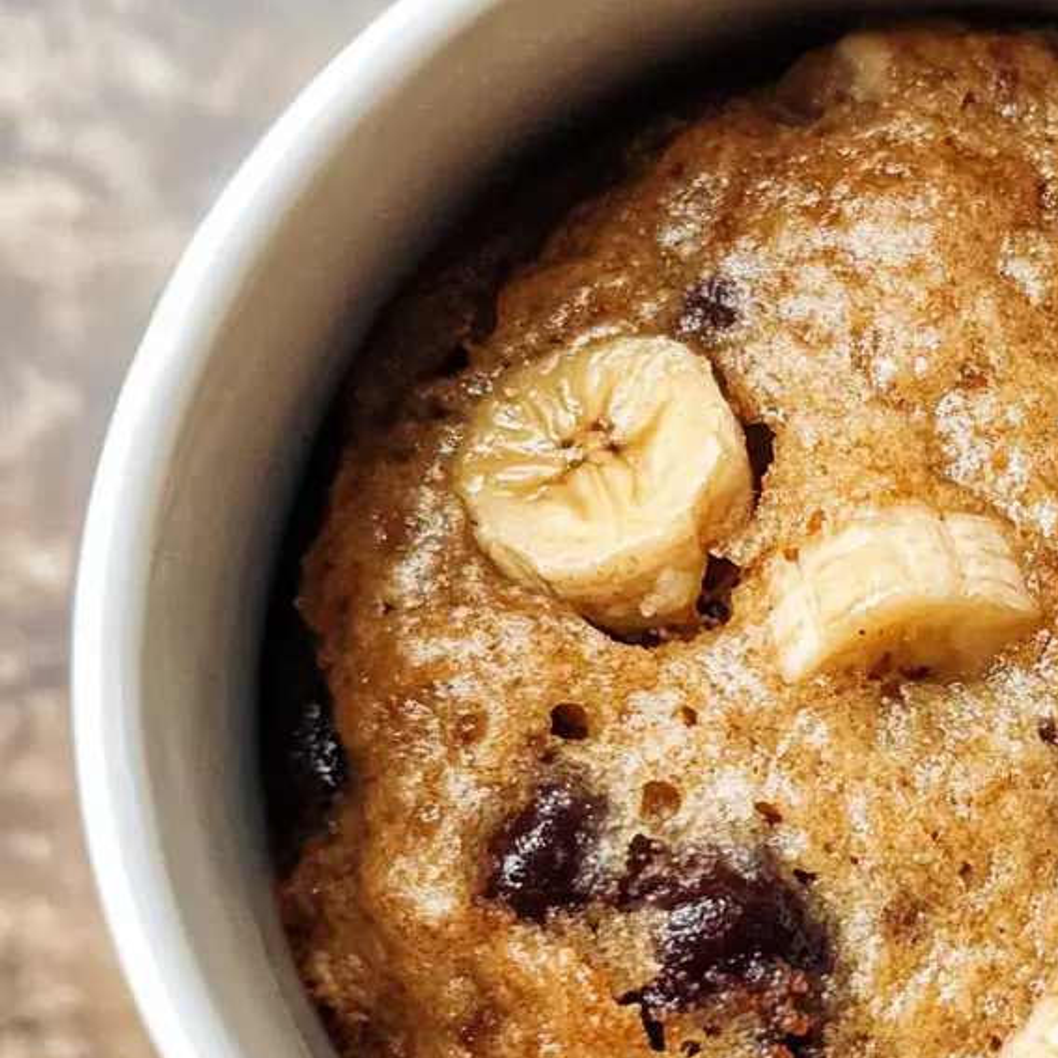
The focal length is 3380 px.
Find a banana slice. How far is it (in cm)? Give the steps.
Location: (607, 476)
Edge pixels: (499, 381), (702, 560)
Apparent span = √((702 − 499)² + (560 − 381)²) = 271 px
True span ≈ 1.6 cm
Distance = focal length × true span / apparent span = 3380 × 1.6 / 271 = 20.0 cm
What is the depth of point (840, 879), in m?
0.20
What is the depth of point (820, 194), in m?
0.20
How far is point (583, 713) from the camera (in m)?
0.20
